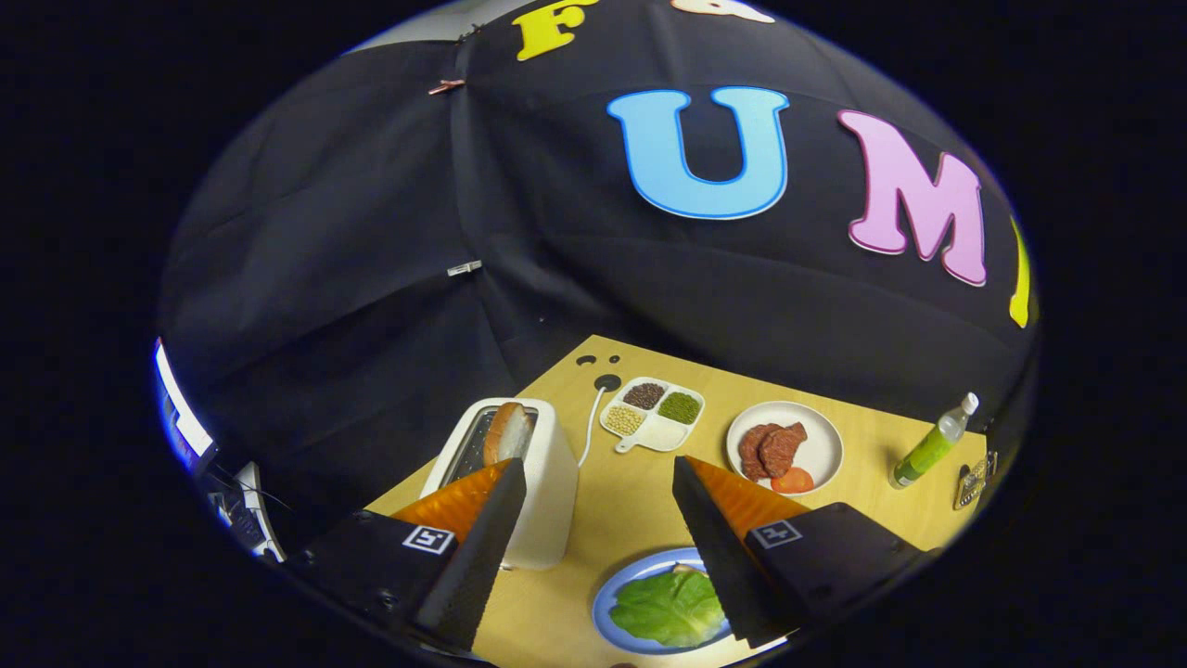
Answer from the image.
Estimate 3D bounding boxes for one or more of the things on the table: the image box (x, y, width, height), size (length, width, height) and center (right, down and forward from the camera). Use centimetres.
- white divided dish: [599, 377, 107, 77], [16.3, 10.8, 1.7], [9.7, 16.6, 47.5] cm

